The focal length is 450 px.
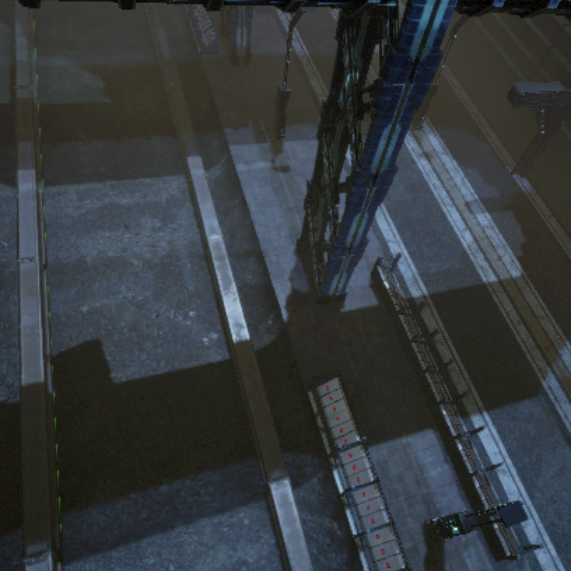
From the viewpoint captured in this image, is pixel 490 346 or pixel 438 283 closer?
pixel 490 346

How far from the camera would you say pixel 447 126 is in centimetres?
2425

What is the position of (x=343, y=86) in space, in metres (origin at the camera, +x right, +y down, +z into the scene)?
(1.65, -5.36, 12.42)

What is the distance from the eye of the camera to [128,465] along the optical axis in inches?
564

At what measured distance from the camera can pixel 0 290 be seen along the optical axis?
17085 millimetres

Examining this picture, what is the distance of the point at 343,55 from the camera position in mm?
11388

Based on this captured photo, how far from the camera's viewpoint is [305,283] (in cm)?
1756

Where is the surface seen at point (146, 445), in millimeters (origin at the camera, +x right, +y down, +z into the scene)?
(-4432, 5237, 14710)

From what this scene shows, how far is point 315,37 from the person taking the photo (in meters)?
27.5

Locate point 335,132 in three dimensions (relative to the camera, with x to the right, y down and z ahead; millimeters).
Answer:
(1563, -4540, 13651)

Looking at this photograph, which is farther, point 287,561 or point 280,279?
point 280,279

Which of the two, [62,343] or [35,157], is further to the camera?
[35,157]

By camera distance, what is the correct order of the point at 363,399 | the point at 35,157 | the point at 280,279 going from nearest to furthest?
the point at 363,399
the point at 280,279
the point at 35,157

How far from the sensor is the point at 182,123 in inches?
884

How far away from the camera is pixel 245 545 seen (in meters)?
13.3

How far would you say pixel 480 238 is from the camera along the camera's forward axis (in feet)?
65.2

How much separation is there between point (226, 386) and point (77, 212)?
9.94 metres

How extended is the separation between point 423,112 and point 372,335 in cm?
1300

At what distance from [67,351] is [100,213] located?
639 cm

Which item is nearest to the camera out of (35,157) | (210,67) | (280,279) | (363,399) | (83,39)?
(363,399)

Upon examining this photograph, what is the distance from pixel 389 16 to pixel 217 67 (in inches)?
687

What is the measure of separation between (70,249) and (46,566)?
1118cm

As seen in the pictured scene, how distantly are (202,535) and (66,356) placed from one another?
25.2ft
